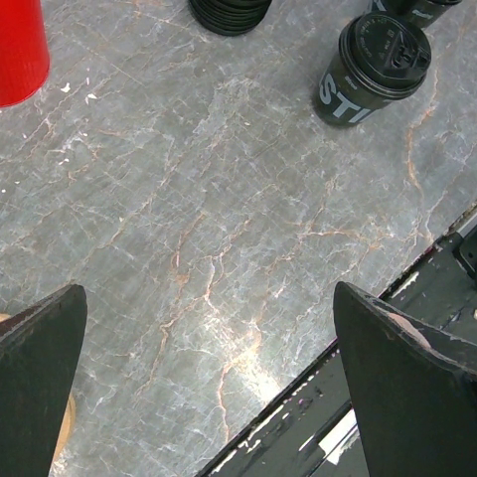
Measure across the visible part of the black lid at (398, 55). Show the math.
Real size ≈ 8.0 cm
Edge pixels: (352, 29), (427, 72)
Size in the image = √((427 − 352)² + (72 − 29)²) = 86 px
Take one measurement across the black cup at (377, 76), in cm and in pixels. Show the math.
Real size ≈ 8.1 cm
Edge pixels: (333, 57), (415, 92)
Size in the image = √((415 − 333)² + (92 − 57)²) = 89 px
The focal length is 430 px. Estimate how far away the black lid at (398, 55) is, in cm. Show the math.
Depth = focal length × real size / size in the image = 430 × 8.0 / 86 = 40.0 cm
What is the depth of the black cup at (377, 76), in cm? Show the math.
Depth = focal length × real size / size in the image = 430 × 8.1 / 89 = 39.1 cm
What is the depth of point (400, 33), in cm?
40.0
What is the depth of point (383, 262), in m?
0.45
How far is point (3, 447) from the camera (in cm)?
9.0
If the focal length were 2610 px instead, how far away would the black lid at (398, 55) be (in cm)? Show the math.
Depth = focal length × real size / size in the image = 2610 × 8.0 / 86 = 242.8 cm
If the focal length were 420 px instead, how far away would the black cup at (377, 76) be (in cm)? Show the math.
Depth = focal length × real size / size in the image = 420 × 8.1 / 89 = 38.2 cm
